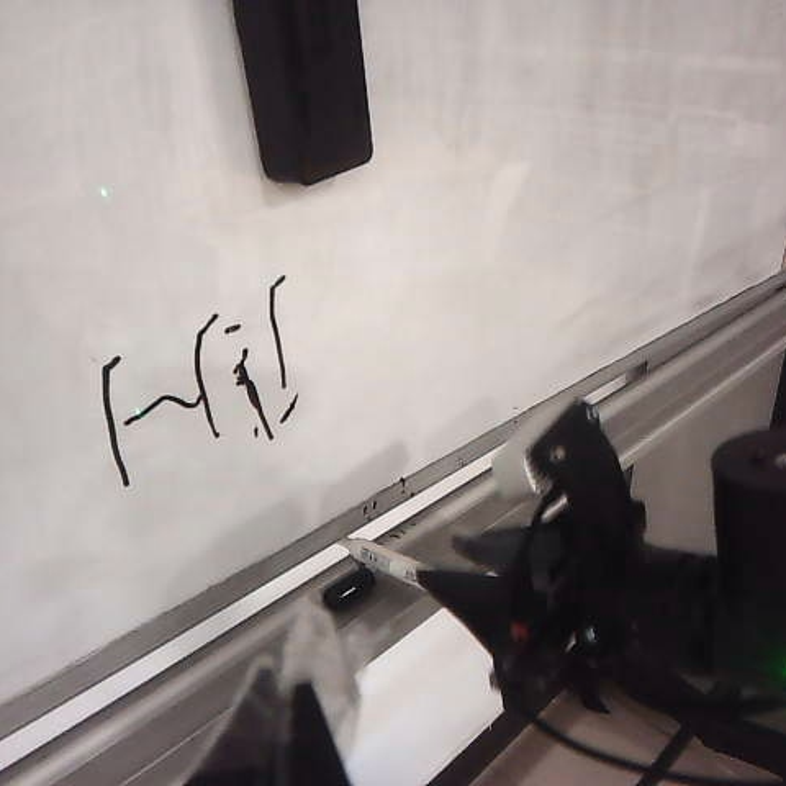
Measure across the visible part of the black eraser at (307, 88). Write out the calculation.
Real size ≈ 5.3 cm
Edge pixels: (249, 95), (365, 83)
Size in the image = √((365 - 249)² + (95 - 83)²) = 117 px
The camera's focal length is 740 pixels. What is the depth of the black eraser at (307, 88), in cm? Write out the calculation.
Depth = focal length · real size / size in the image = 740 · 5.3 / 117 = 33.5 cm
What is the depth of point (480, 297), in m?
0.506
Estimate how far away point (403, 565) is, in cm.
45.8
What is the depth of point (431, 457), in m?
0.528
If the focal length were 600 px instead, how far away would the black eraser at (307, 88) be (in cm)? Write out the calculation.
Depth = focal length · real size / size in the image = 600 · 5.3 / 117 = 27.2 cm
